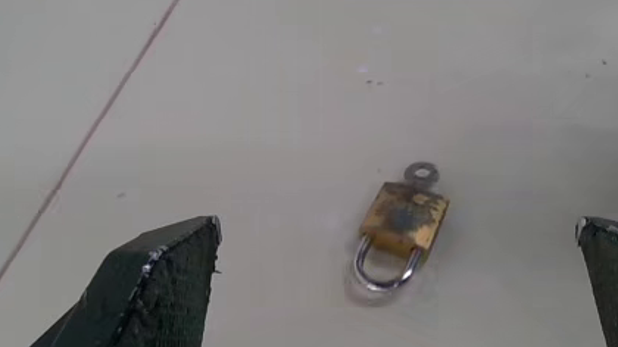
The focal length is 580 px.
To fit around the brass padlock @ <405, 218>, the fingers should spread 2.3 centimeters.
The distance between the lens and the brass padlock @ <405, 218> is 18.2 centimeters.
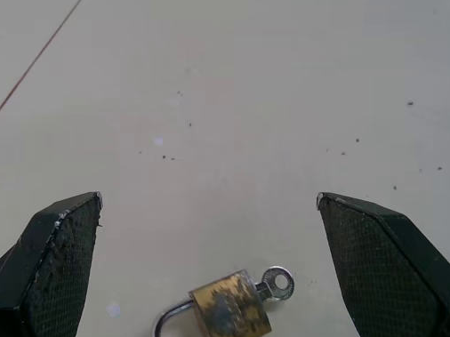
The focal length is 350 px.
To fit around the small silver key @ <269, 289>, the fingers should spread 1.3 centimeters.
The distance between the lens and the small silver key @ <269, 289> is 12.9 centimeters.
